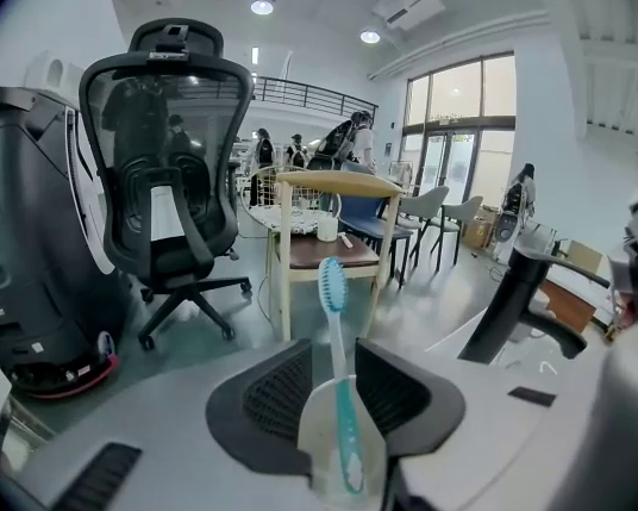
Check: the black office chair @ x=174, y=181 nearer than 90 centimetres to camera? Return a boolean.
true
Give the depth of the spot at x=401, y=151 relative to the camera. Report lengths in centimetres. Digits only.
473.2
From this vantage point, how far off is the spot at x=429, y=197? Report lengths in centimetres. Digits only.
113.2
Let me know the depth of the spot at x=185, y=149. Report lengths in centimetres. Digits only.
43.5
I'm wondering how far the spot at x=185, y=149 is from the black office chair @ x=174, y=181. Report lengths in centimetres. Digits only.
11.0
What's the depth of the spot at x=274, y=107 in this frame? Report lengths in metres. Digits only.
4.162
